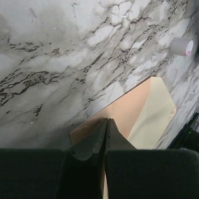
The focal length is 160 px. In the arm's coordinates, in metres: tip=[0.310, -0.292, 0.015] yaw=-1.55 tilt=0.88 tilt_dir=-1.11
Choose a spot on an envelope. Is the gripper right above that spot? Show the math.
Envelope: pixel (125, 110)
Where the gripper would land: (103, 120)
Offset right in the image ≈ 0.032 m
Offset up in the image ≈ -0.005 m, ignoring height (the point only appears above the landing spot because of the viewpoint)
Image right, in the arm's axes = (cos(yaw), sin(yaw)) = (cos(-1.55), sin(-1.55)) = (0.021, -1.000)
Image up, in the arm's axes = (-sin(yaw), cos(yaw)) = (1.000, 0.021)
Move = offset right · image right + offset up · image up = 0.032 · (0.021, -1.000) + (-0.005) · (1.000, 0.021) = (-0.004, -0.032) m
Goal = tip + move = (0.310, -0.292) + (-0.004, -0.032) = (0.306, -0.324) m
Distance to move = √((-0.004)² + (-0.032)²) = 0.032 m
Lined up (within 0.02 m)? 0.032 ≥ 0.02, so no
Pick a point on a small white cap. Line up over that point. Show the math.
Small white cap: pixel (182, 46)
Where the gripper would land: (103, 120)
Offset right in the image ≈ 0.115 m
Offset up in the image ≈ 0.051 m
Image right, in the arm's axes = (cos(yaw), sin(yaw)) = (cos(-1.55), sin(-1.55)) = (0.021, -1.000)
Image up, in the arm's axes = (-sin(yaw), cos(yaw)) = (1.000, 0.021)
Move = offset right · image right + offset up · image up = 0.115 · (0.021, -1.000) + 0.051 · (1.000, 0.021) = (0.053, -0.114) m
Goal = tip + move = (0.310, -0.292) + (0.053, -0.114) = (0.363, -0.406) m
Distance to move = √(0.053² + (-0.114)²) = 0.126 m
Lined up before moving (within 0.02 m)? 0.126 ≥ 0.02, so no
